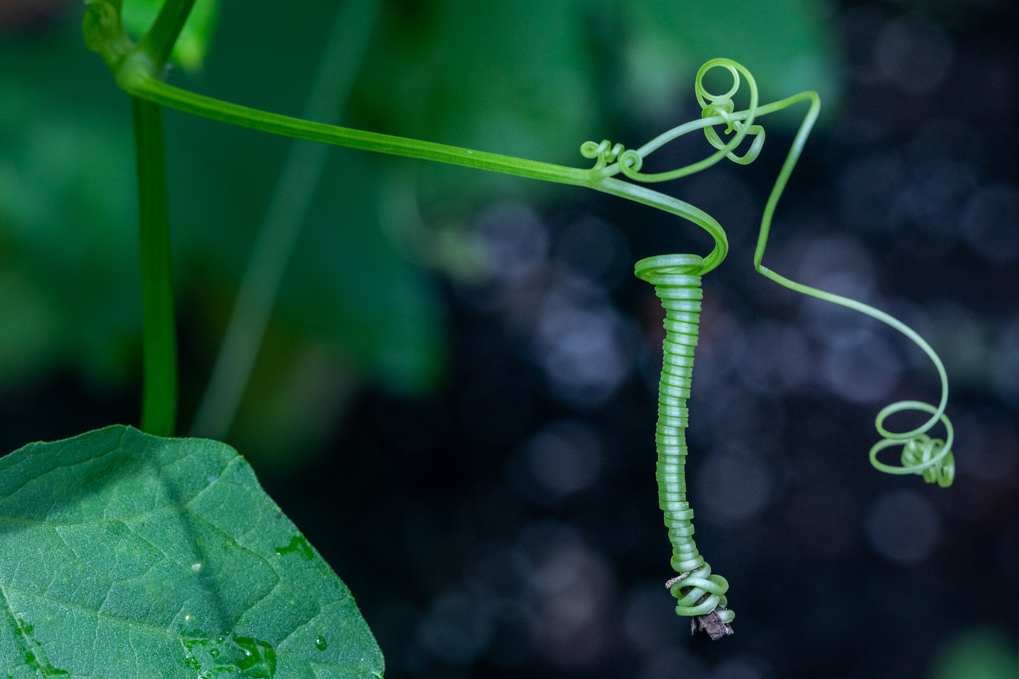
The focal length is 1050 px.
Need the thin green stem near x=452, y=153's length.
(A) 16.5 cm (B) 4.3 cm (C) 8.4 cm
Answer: (C) 8.4 cm
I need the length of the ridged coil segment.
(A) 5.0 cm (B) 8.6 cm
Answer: (A) 5.0 cm
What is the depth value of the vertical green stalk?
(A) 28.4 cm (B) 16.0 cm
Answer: (B) 16.0 cm
